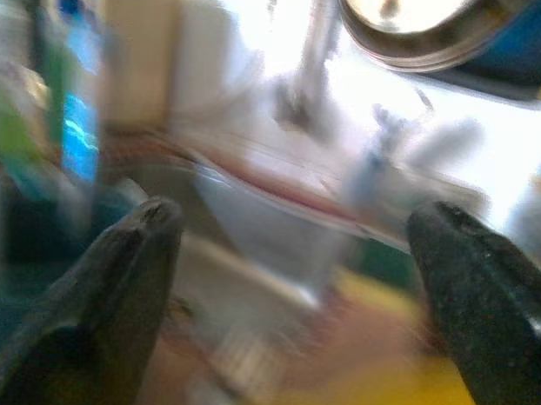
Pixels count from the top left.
Input: Hey, which is nearer the camera, the spot at pixel (370, 102) or the spot at pixel (485, 289)?
Options: the spot at pixel (485, 289) | the spot at pixel (370, 102)
Output: the spot at pixel (485, 289)
Input: Distance of the spot at pixel (422, 28) from the lens?
Options: 25.3 in | 10.6 in | 39.1 in | 16.3 in
Output: 16.3 in
Input: Based on this photo, what's the distance between the spot at pixel (268, 368) and the spot at pixel (501, 261)?
Options: 7.3 in | 4.8 in
Output: 7.3 in
Input: Does the spot at pixel (501, 261) lie beyond 6 in of the camera?
Options: Yes | No
Output: No
Input: Tell me: the spot at pixel (268, 368) or the spot at pixel (290, 227), which is nearer the camera?
Options: the spot at pixel (290, 227) | the spot at pixel (268, 368)
Output: the spot at pixel (268, 368)
